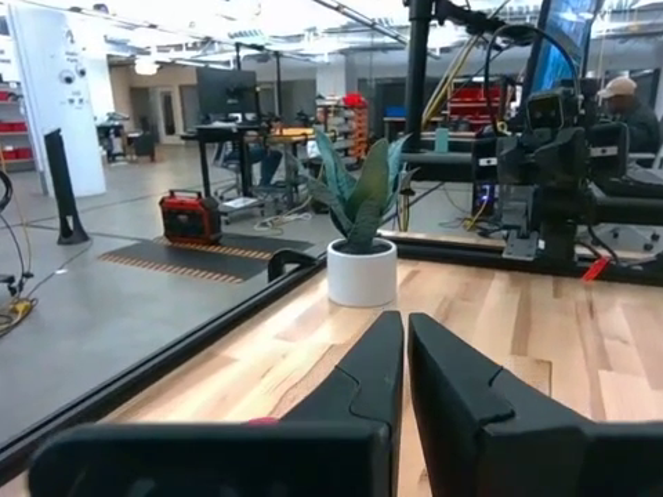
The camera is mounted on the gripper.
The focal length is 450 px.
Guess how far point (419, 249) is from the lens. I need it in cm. It's roughly 61.1 cm from the lens.
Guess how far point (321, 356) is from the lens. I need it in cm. It's roughly 41.0 cm from the lens.
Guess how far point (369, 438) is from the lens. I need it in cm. It's roughly 3.5 cm from the lens.
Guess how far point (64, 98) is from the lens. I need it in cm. It's roughly 418.7 cm from the lens.
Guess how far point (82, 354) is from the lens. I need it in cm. It's roughly 200.6 cm from the lens.
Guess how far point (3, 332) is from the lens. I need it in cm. It's roughly 225.6 cm from the lens.
